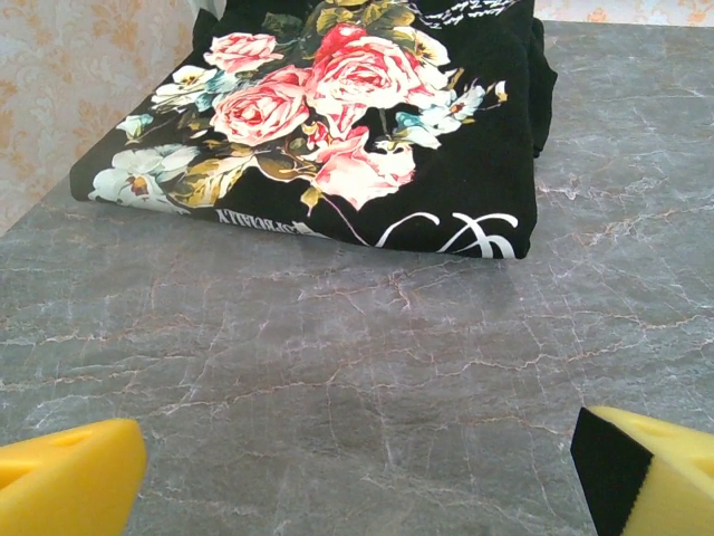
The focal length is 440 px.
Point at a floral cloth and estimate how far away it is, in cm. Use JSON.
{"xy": [380, 123], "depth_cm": 23.4}
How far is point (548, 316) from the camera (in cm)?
18.5
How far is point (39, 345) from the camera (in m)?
0.20
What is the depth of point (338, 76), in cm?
25.4
